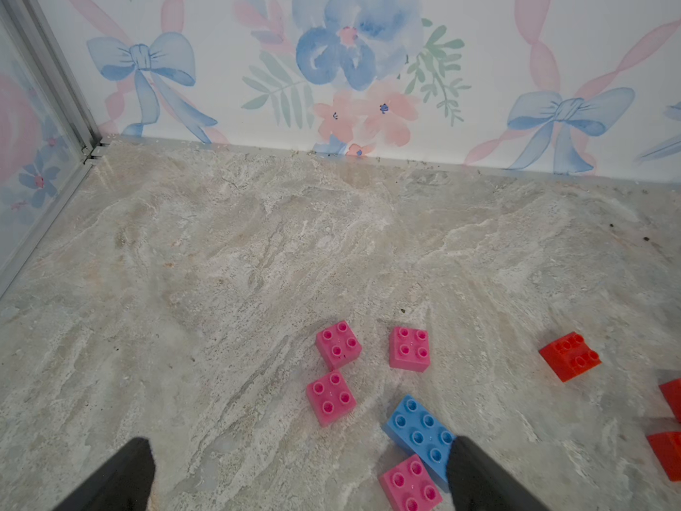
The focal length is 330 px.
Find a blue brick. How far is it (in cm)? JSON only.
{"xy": [413, 427], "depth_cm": 26.3}
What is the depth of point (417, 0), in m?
0.365
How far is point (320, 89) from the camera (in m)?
0.447
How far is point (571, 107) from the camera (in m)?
0.434
